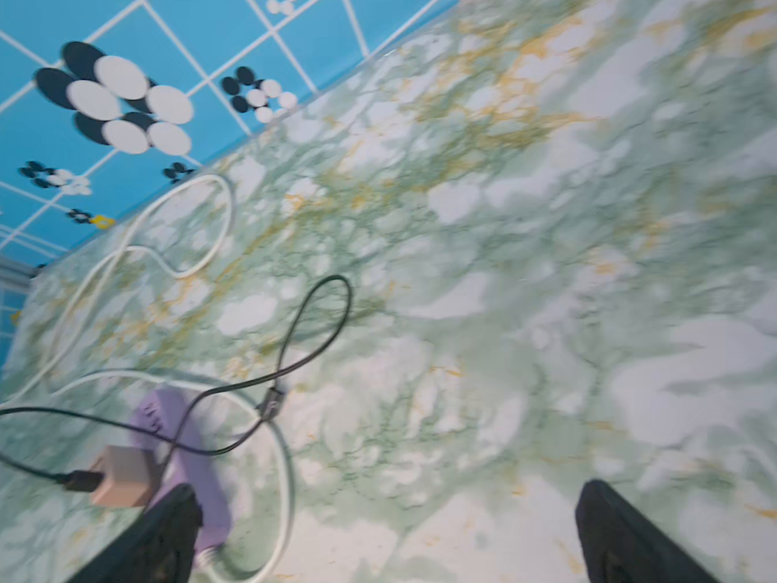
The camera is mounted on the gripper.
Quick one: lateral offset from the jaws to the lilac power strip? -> The off-center distance of the lilac power strip from the gripper centerline is 0.215m to the left.
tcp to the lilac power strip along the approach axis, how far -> In the gripper's forward direction, the gap from the tips to the lilac power strip measures 0.224m.
